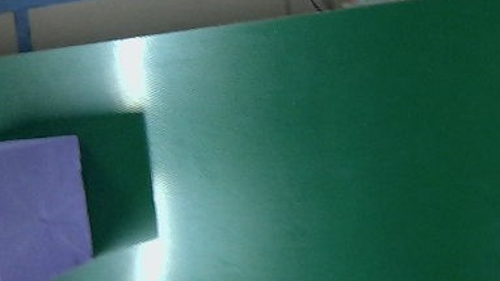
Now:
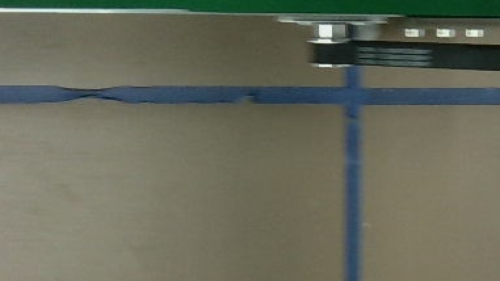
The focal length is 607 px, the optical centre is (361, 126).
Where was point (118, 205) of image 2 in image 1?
out of view
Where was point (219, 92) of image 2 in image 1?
out of view
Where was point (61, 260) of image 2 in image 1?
out of view
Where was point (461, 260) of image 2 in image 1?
out of view
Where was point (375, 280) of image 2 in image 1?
out of view
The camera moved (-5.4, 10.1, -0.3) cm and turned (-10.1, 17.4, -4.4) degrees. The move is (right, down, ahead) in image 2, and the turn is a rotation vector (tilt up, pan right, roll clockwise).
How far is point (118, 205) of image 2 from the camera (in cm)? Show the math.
In image 1: out of view, so can't triangulate
Depth: about 35.6 cm
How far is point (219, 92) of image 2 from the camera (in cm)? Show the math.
In image 1: out of view, so can't triangulate
Depth: about 34.7 cm
